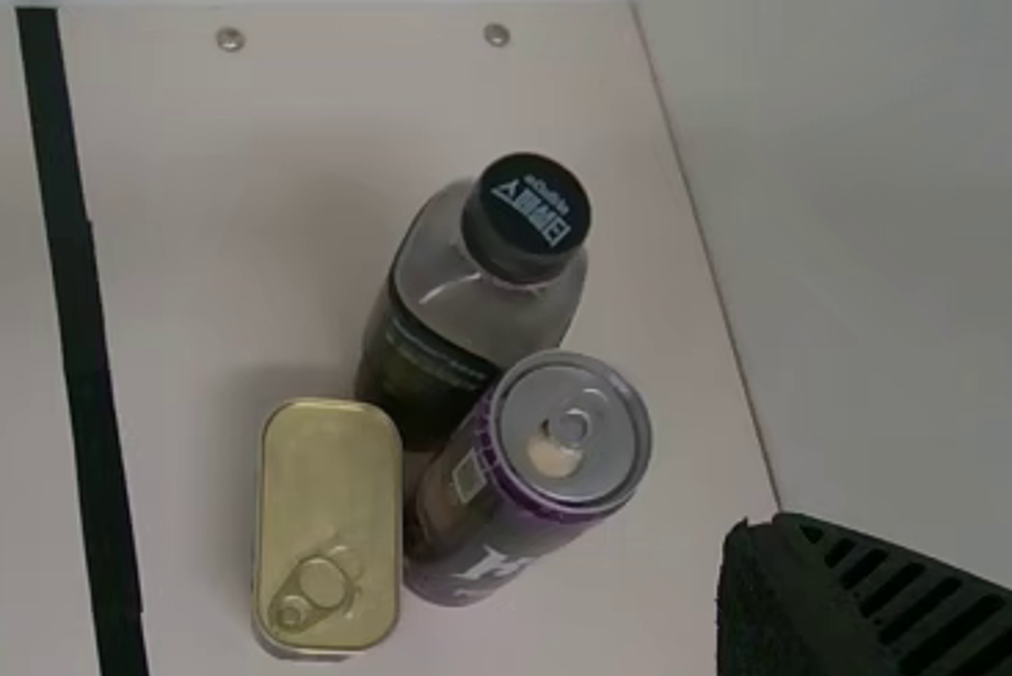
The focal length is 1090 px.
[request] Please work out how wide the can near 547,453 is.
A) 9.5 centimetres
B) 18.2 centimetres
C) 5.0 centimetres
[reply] C
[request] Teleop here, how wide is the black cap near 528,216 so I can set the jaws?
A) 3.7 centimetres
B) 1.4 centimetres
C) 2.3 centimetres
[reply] A
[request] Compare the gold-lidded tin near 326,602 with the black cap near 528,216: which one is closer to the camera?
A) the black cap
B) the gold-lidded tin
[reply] A
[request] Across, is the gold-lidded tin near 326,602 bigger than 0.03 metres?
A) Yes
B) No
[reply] A
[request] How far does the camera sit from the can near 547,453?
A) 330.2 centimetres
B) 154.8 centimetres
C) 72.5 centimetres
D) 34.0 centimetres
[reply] D
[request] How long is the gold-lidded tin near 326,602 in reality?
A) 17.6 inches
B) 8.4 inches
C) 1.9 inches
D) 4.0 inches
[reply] D
